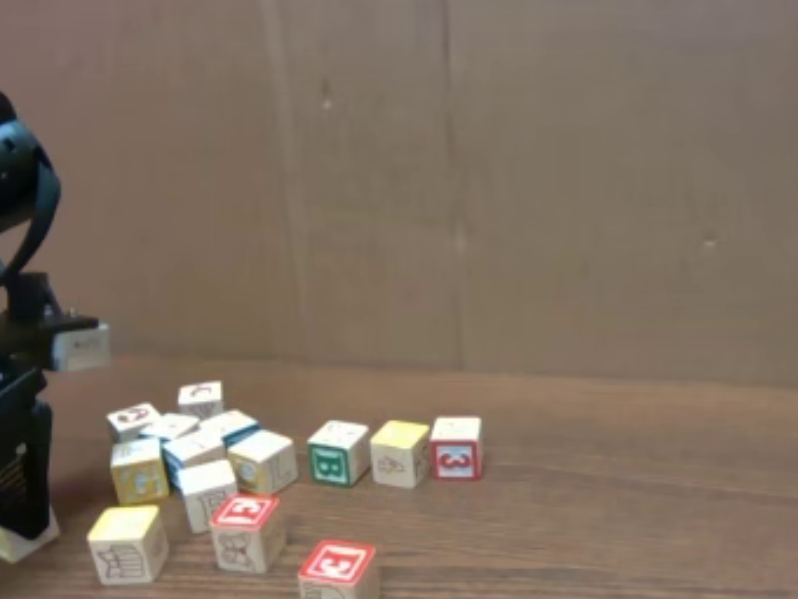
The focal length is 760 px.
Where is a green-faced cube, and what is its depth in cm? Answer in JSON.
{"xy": [339, 442], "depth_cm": 48.6}
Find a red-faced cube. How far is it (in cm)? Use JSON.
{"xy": [458, 431], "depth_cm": 49.0}
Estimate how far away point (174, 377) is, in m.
0.675
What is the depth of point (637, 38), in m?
0.517
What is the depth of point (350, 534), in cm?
44.6
